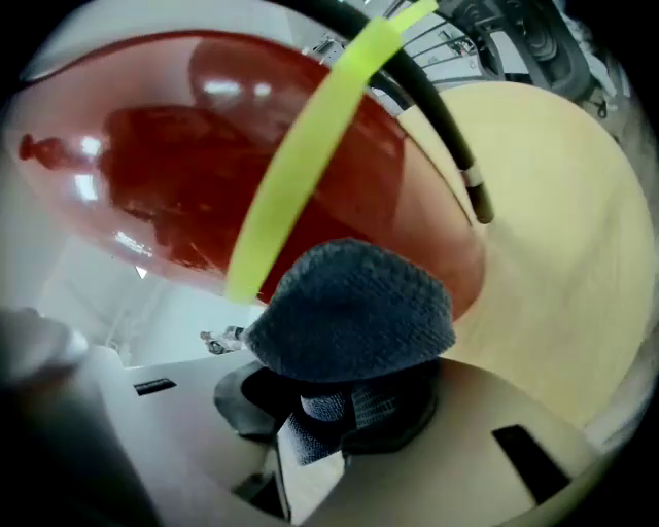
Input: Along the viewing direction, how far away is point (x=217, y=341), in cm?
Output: 314.7
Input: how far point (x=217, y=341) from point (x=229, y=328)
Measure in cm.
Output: 45.4
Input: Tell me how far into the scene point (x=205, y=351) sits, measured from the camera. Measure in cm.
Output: 280.2
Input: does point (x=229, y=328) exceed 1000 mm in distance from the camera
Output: Yes
